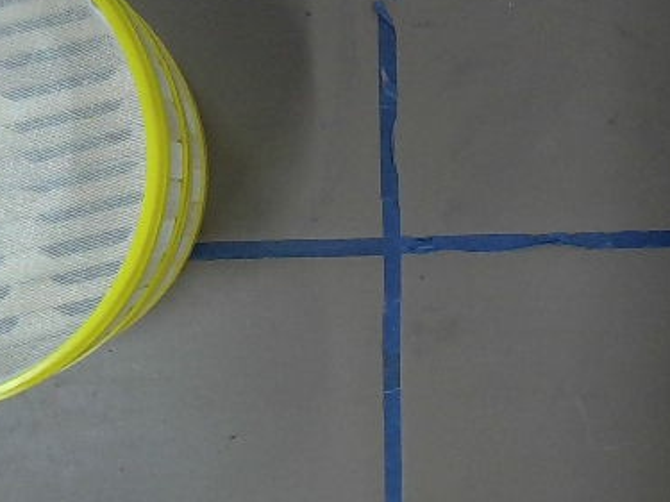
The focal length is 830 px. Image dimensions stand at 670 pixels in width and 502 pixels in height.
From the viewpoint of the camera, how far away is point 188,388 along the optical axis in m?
0.475

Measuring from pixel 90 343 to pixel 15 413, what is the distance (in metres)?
0.158

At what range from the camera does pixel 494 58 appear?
46.2cm

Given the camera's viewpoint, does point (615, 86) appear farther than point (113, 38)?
Yes

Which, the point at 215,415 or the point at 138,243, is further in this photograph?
the point at 215,415

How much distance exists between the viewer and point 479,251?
47.0 cm

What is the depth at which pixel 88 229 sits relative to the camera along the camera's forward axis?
1.246ft

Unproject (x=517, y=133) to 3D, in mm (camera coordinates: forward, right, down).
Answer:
(466, 101, -65)

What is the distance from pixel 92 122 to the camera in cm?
37.6

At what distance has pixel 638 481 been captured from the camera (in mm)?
482

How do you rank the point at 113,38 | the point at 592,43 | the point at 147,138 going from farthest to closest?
the point at 592,43 → the point at 113,38 → the point at 147,138

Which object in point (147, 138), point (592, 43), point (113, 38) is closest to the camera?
point (147, 138)

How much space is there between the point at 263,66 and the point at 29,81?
0.131m

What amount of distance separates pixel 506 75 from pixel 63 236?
0.249m

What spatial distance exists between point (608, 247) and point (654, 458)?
0.129m

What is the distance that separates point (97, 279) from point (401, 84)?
19.6 cm

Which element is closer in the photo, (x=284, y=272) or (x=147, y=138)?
(x=147, y=138)

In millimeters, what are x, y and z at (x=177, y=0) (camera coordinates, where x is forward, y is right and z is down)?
(459, -84, -133)

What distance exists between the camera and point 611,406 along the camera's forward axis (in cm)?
47.8

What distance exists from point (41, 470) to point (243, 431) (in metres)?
0.119

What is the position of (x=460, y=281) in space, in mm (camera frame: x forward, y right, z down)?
(472, 71, 17)

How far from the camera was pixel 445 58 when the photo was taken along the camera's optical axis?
462 mm

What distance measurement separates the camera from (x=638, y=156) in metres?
0.467
